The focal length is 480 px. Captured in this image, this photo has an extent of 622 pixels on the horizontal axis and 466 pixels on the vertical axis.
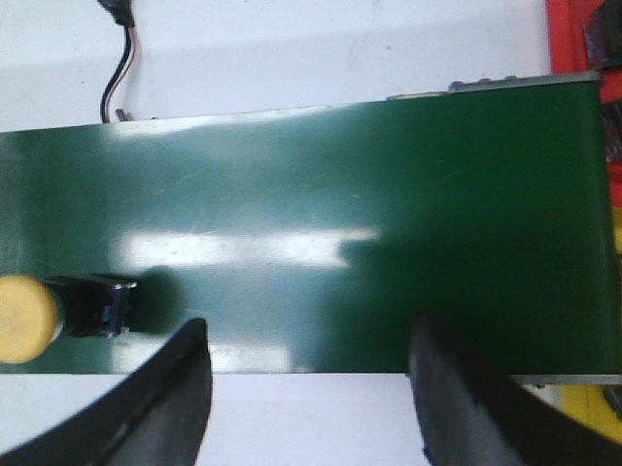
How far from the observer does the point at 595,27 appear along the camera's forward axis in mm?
291

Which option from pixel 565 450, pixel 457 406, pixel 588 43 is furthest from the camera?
pixel 588 43

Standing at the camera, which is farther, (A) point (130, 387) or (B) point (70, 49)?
(B) point (70, 49)

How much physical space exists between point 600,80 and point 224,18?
0.816 ft

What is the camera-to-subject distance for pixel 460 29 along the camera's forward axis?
328 millimetres

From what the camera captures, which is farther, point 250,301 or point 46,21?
point 46,21

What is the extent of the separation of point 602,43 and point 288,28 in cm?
20.1

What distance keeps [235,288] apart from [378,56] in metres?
0.190

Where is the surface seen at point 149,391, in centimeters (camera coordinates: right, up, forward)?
(-2.6, -2.8, 8.0)

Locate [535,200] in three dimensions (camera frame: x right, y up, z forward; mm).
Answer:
(118, 11, 249)

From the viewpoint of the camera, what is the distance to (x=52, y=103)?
367mm

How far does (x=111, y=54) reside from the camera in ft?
1.194

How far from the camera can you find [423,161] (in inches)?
10.13

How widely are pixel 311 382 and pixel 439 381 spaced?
25.2 cm

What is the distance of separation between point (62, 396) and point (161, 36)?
27.5 cm

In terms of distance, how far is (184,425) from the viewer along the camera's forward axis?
0.092 meters

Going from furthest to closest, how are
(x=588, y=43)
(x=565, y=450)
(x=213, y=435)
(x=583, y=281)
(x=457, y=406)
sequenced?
(x=213, y=435)
(x=588, y=43)
(x=583, y=281)
(x=457, y=406)
(x=565, y=450)

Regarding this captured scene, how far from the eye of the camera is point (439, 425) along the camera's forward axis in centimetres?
9.5

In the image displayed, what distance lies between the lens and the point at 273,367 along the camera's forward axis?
262 mm

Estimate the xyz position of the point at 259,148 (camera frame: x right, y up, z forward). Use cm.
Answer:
(-2.8, 4.2, 27.0)

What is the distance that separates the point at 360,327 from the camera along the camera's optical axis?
10.12 inches

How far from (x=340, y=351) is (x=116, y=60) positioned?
0.892 feet

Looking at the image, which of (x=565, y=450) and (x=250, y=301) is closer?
(x=565, y=450)
